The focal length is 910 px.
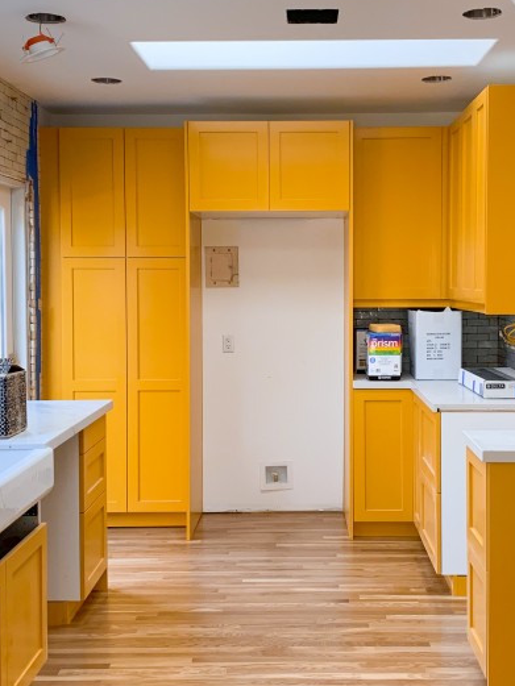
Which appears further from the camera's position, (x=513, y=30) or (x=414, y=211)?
(x=414, y=211)

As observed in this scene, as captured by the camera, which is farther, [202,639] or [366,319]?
[366,319]

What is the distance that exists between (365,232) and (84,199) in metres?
1.66

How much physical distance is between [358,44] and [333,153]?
0.80m

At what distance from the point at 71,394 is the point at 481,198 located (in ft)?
8.59

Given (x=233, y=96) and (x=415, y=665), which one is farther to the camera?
(x=233, y=96)

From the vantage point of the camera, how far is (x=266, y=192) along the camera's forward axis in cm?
515

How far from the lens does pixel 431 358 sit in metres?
5.24

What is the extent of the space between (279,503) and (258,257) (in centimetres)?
157

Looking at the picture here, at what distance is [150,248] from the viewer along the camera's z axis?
211 inches

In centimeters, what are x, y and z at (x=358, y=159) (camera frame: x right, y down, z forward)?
(60, -107, 527)

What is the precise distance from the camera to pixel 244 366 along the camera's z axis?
5.75 metres

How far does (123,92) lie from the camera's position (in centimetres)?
502

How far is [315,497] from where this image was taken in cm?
579

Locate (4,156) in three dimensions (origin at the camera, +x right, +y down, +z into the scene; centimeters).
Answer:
(-131, -97, 473)

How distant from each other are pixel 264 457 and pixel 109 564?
1.35 m

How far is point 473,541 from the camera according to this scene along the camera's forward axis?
3319 millimetres

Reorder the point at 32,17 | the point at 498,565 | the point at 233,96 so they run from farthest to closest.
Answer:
the point at 233,96 > the point at 32,17 > the point at 498,565

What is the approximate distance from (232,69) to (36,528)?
96.8 inches

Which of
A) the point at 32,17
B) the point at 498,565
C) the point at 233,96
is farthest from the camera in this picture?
the point at 233,96

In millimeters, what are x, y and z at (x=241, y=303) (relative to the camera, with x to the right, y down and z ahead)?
(-98, -252, 5742)

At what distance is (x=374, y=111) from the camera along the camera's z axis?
18.0 ft

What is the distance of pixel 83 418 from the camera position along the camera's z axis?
3855mm
